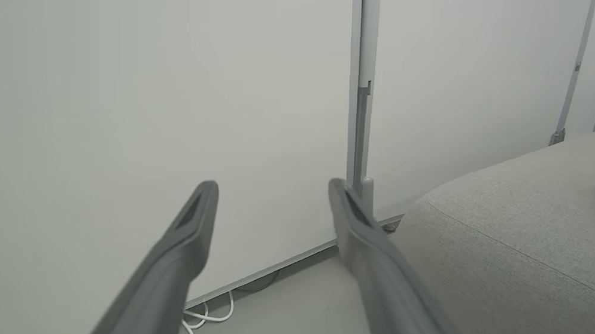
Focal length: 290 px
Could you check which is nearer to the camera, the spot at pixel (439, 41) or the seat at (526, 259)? seat at (526, 259)
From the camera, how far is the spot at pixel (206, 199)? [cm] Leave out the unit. 9.2
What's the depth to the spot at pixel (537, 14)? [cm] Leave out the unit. 96.2
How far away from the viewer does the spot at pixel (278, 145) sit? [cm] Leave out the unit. 63.7
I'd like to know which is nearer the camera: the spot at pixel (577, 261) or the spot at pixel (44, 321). spot at pixel (577, 261)
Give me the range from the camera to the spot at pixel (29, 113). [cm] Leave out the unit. 39.6
